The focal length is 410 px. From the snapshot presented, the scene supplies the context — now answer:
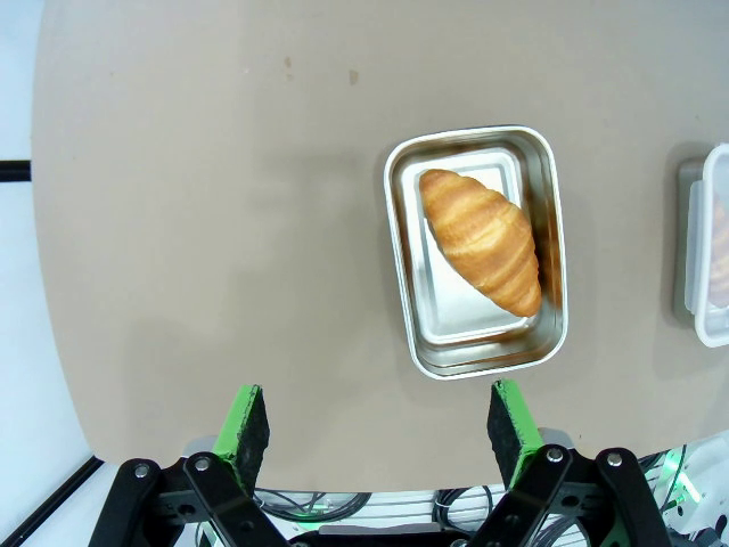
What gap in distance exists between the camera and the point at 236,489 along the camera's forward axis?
82 millimetres

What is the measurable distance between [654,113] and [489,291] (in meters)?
0.25

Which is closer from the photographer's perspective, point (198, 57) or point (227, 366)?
point (198, 57)

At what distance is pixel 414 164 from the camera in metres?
0.33

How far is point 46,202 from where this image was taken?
35.6 centimetres

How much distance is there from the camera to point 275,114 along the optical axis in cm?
32.9

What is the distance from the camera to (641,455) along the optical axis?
15.13 inches

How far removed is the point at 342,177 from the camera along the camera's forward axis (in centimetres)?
33.8

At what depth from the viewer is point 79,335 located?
1.274ft

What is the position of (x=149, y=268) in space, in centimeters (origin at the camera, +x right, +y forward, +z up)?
(-20.9, 36.6, 1.1)

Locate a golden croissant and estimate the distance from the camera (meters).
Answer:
(484, 238), 0.293 meters

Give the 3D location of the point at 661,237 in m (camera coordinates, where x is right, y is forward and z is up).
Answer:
(0.291, 0.330, 0.041)

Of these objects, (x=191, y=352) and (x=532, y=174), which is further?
(x=191, y=352)

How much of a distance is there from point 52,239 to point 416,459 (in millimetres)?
461

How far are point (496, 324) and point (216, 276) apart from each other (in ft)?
0.84

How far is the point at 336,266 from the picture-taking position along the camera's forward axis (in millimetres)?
355

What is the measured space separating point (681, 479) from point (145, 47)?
0.99 meters

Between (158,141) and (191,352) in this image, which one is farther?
(191,352)
